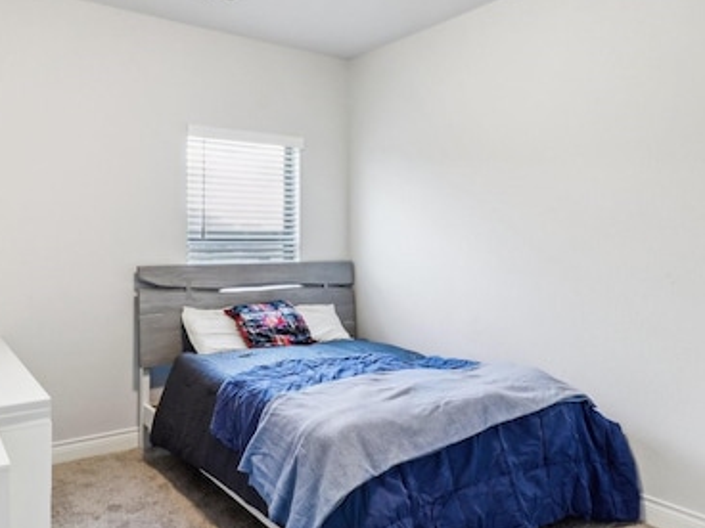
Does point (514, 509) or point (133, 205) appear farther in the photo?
point (133, 205)

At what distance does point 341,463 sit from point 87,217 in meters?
2.19

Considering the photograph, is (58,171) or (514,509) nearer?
(514,509)

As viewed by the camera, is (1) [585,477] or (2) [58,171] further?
(2) [58,171]

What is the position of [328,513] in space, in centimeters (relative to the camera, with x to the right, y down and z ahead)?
(-7, 76, 184)

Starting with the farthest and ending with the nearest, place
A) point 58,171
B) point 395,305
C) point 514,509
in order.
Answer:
1. point 395,305
2. point 58,171
3. point 514,509

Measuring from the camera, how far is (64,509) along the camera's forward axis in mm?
2683

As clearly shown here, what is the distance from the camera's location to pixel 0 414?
6.04ft

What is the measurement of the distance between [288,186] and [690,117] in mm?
2457

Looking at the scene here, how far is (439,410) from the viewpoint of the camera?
2.22m

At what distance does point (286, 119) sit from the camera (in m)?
4.05

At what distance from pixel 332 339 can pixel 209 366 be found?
102 centimetres

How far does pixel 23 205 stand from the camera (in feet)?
10.2

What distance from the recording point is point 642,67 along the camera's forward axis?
2649 mm

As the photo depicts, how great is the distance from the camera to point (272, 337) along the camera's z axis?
11.5 ft

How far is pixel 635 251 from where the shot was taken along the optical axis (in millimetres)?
2707

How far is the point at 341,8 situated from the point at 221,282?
1.77m

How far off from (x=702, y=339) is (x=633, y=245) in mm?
479

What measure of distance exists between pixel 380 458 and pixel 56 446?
2140 mm

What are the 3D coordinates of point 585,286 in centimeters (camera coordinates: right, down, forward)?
(111, 10, 290)

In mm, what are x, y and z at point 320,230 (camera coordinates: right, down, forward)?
(-227, -242, 4244)

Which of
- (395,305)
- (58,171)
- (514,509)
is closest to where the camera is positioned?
(514,509)

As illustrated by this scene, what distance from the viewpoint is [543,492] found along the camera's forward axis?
7.99 feet
